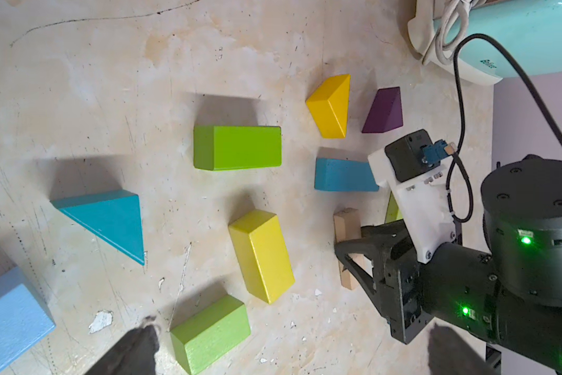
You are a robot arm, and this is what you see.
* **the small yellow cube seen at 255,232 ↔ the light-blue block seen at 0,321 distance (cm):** 14.9
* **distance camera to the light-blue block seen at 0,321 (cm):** 16.3
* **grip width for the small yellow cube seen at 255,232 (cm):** 3.8
